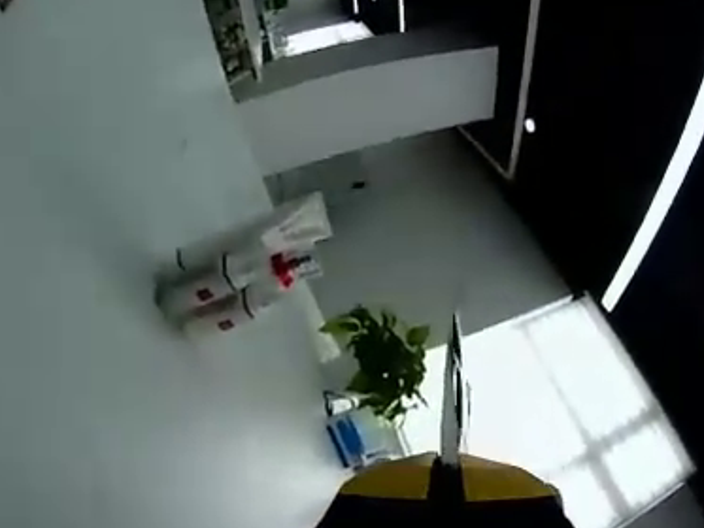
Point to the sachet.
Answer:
[453,381]

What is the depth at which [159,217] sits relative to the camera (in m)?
0.409

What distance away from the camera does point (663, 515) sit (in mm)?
1675

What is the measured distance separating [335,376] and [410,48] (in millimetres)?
2450

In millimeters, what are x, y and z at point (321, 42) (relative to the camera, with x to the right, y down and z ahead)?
(-593, -3222, 5223)

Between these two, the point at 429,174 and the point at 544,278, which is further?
the point at 429,174

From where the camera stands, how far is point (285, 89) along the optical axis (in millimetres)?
2503

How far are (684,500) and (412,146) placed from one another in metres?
3.976

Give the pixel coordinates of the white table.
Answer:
[25,419]

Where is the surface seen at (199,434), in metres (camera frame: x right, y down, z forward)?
(-0.150, 0.154, 0.330)

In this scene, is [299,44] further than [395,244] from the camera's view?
Yes

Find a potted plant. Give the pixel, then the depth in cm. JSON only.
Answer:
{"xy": [385, 357], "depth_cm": 122.2}

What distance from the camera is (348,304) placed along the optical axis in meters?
2.964

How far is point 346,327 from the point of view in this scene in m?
1.290

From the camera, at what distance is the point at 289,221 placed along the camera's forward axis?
38.2cm

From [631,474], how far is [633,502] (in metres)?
0.213

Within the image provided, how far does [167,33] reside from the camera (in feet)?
1.701

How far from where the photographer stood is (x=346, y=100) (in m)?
2.670

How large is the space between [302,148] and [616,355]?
9.268ft

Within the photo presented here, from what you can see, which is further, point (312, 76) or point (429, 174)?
point (429, 174)
